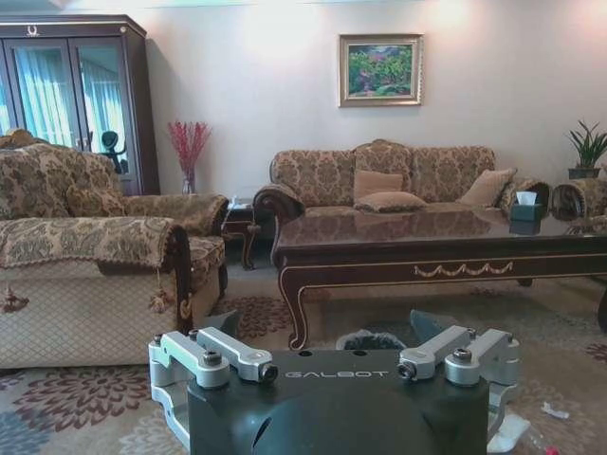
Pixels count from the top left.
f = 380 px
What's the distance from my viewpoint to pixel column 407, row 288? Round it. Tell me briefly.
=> Estimated at 2.5 m.
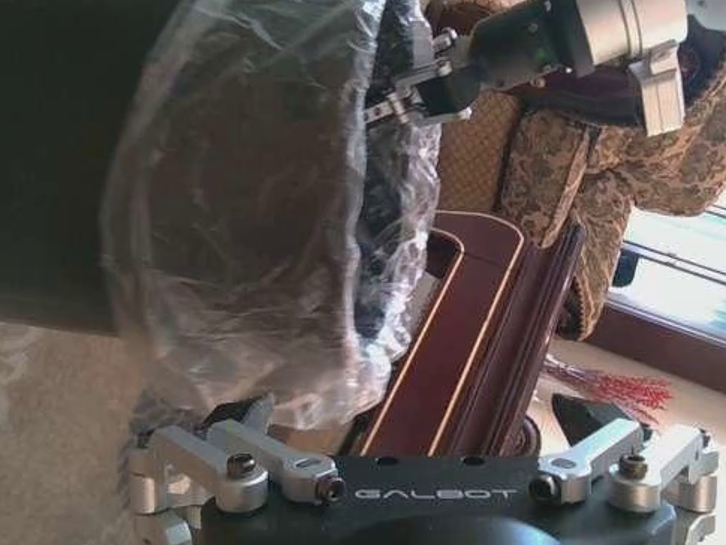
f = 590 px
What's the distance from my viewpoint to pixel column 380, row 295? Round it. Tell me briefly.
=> Estimated at 0.4 m.
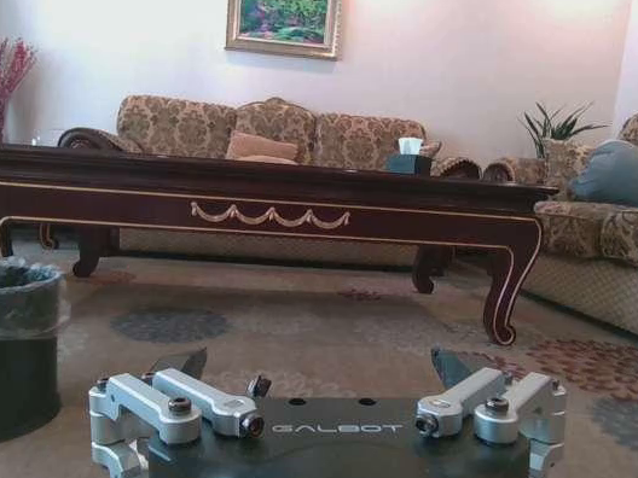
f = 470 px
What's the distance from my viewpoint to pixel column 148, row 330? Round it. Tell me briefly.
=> Estimated at 1.4 m.
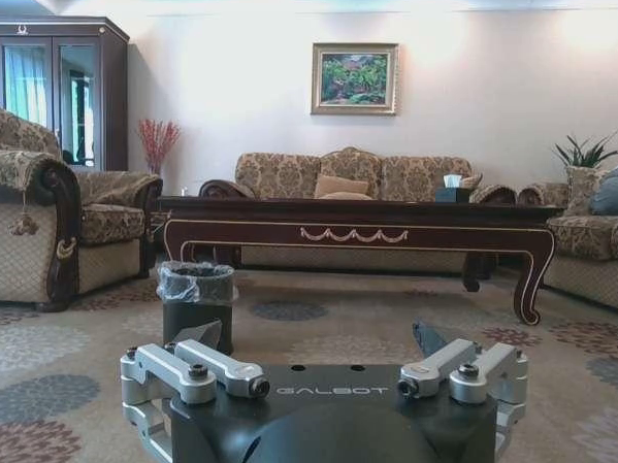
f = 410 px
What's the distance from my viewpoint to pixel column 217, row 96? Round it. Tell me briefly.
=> Estimated at 3.9 m.
